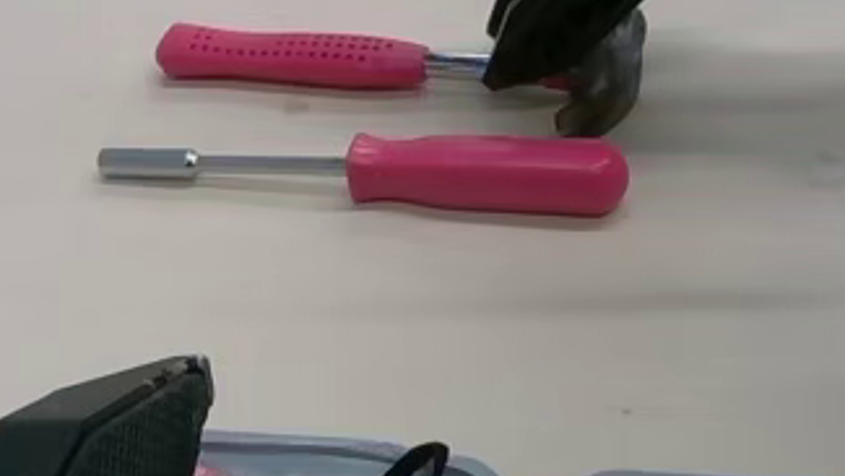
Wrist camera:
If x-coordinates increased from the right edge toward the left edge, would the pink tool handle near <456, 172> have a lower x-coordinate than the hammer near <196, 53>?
yes
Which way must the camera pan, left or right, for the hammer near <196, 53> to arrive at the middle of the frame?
left
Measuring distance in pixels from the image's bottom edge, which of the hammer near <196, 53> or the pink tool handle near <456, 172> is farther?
the hammer
